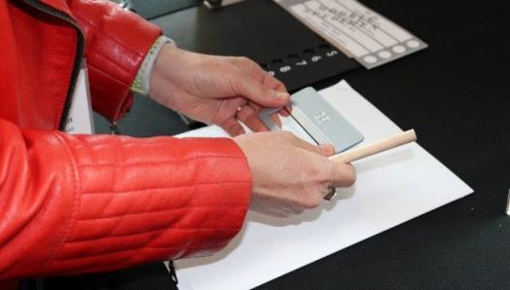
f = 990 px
What's the camera depth reading for the gray plastic card at (319, 121)? Answer: 0.875 m
What's the camera depth reading for the wooden stick at (375, 147)? Answer: 0.787 m
Can u tell how long the gray plastic card at (319, 121) is Answer: 0.087 m
I'd like to know the width of the wooden stick at (375, 147). Answer: 0.009 m
